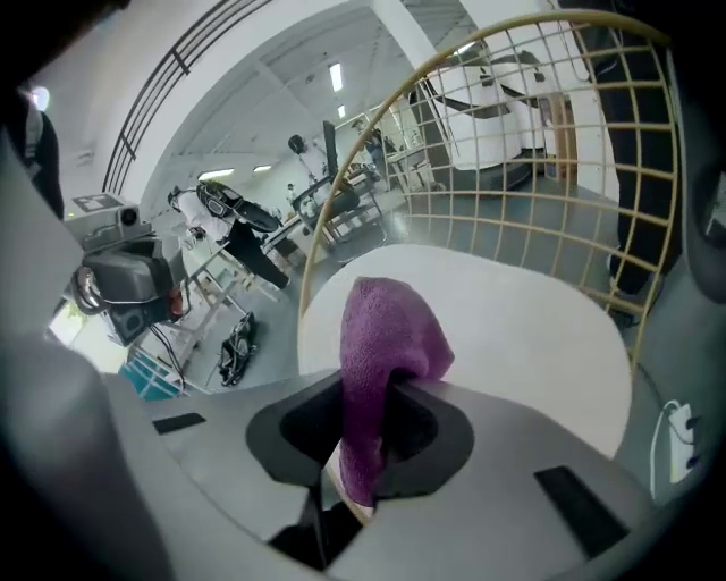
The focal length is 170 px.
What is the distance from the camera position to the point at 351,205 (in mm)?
1167

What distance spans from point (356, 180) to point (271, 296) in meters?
1.55

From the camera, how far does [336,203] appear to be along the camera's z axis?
3.910 feet

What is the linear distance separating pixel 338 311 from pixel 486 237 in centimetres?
102.2

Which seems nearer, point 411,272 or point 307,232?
point 411,272

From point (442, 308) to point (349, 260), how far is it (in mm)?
1315

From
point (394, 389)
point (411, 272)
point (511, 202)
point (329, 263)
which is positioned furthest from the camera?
point (329, 263)

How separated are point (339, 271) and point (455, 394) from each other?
0.30m

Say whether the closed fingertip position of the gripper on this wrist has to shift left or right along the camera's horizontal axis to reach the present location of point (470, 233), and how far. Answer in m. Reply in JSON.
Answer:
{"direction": "right", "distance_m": 0.666}

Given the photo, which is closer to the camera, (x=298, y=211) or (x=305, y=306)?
(x=305, y=306)

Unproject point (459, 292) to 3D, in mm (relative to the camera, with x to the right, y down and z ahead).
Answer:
(120, 8, 203)

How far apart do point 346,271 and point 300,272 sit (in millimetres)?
1745

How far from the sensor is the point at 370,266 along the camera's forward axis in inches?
12.17

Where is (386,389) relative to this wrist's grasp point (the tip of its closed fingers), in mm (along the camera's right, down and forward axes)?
(18, 2, -24)

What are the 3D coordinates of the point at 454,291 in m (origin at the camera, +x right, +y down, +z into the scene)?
(0.115, 0.007, 0.208)

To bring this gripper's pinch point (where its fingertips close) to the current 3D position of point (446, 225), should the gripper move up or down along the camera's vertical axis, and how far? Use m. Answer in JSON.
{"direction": "up", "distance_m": 0.490}

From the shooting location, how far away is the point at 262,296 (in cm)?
204.4

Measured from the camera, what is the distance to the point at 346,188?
1110 mm

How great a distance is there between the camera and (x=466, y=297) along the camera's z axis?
19.4 centimetres

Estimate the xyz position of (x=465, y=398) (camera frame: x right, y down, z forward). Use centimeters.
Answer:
(4.3, 4.9, 6.1)

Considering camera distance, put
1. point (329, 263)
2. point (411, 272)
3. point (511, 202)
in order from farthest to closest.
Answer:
point (329, 263)
point (511, 202)
point (411, 272)

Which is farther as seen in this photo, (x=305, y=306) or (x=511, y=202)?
(x=511, y=202)

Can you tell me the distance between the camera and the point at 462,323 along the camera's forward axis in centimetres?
17.7

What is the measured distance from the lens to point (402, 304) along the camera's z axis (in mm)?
99

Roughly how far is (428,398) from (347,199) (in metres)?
1.27

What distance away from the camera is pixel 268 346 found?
118.5 cm

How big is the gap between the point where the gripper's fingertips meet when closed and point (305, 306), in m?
0.22
